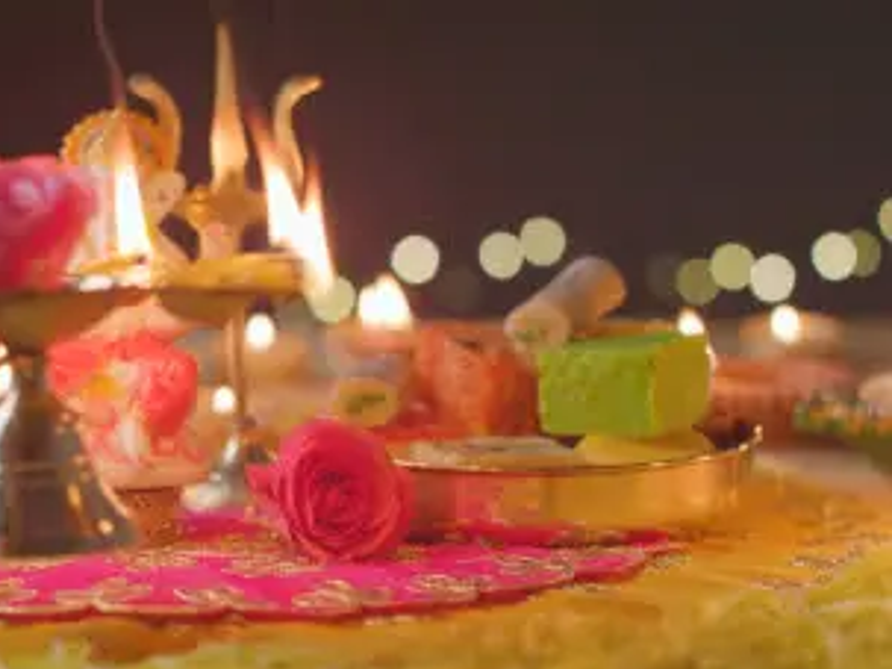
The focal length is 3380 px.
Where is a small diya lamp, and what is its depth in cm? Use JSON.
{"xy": [793, 334], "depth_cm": 148.3}
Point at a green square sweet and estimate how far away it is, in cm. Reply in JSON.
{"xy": [625, 387], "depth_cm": 111.4}
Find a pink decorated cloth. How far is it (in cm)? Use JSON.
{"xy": [198, 564], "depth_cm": 106.8}
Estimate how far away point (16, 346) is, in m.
0.966
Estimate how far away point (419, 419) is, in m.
1.230
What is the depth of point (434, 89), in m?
1.816
